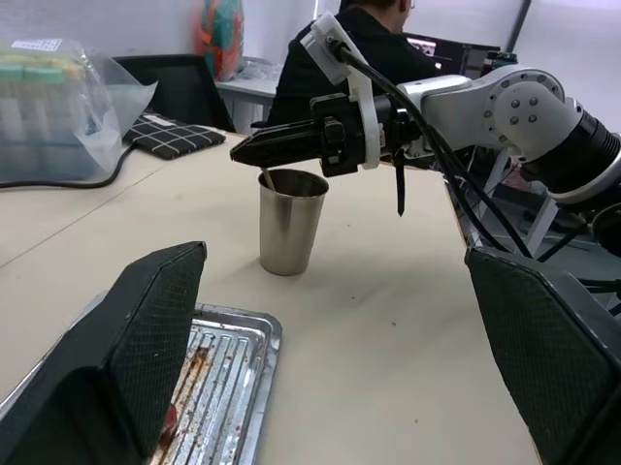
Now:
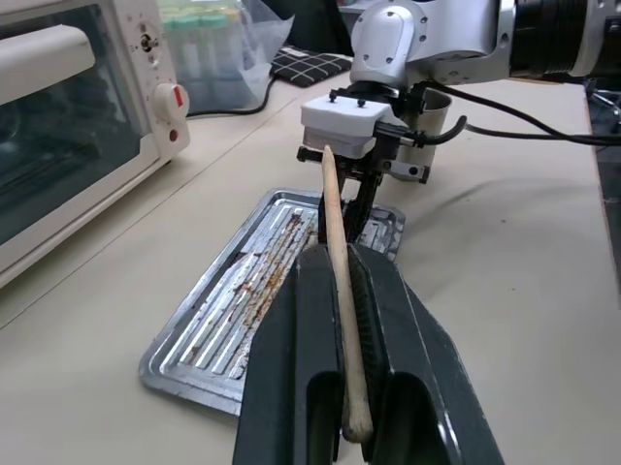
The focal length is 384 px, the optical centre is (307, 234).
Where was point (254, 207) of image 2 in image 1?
[74, 321]
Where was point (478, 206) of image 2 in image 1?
[365, 305]
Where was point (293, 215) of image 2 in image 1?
hidden
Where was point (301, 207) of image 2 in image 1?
hidden
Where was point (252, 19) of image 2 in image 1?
[104, 80]
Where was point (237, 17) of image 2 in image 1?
[77, 74]
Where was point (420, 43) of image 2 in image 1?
moved
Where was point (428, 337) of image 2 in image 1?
on the gripper
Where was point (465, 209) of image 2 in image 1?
[351, 310]
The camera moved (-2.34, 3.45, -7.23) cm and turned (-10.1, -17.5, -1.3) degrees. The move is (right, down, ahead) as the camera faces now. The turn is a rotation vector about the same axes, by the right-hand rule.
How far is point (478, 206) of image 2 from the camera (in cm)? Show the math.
Same point in image 1: (365, 305)
Lens distortion: small
Corrected for the turn = (365, 305) rotated by (10.1, 17.5, 1.3) degrees = (492, 242)
Disparity in y = 242 − 206 = 36 px
Pixels from centre = 242 − 234 = 8 px
Depth = (focal length × move down − pixels from centre × move ahead) ÷ disparity = (384 × 3.45 − 8 × (-7.23)) ÷ 36 = (1324.8 − (-57.84)) ÷ 36 = 1382.64 ÷ 36 = 38.4 cm
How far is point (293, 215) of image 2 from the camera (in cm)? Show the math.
Same point in image 1: hidden, so can't triangulate
Estimated depth ≈ 36.6 cm
